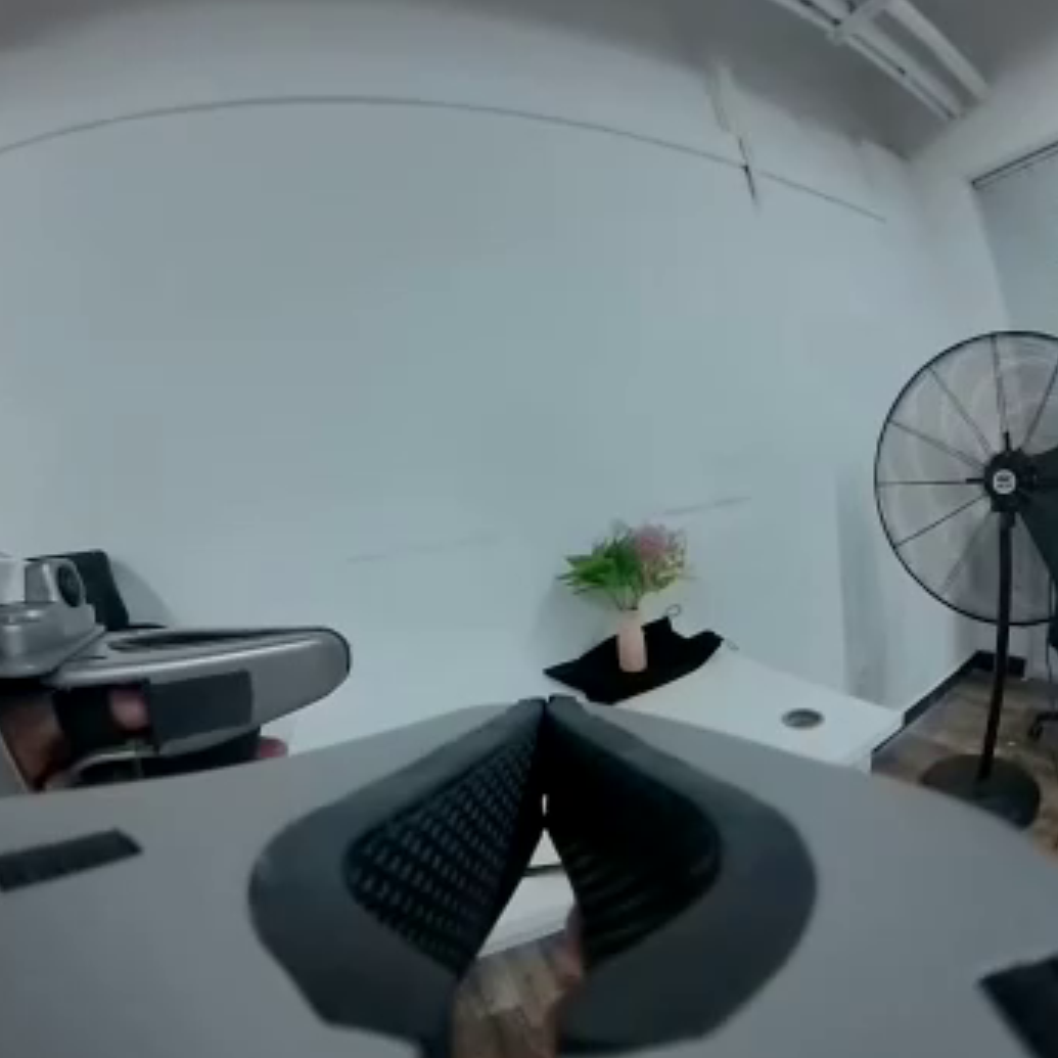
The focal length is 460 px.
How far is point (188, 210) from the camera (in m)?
0.750
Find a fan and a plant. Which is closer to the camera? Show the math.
Fan: pixel (961, 492), depth ≈ 103.8 cm
Plant: pixel (633, 562), depth ≈ 91.1 cm
Compare the depths: 91.1 < 103.8
Closer to the camera: plant
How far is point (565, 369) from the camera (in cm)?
103.3
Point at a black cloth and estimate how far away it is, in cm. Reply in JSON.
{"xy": [673, 657], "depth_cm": 92.5}
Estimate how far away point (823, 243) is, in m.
1.437
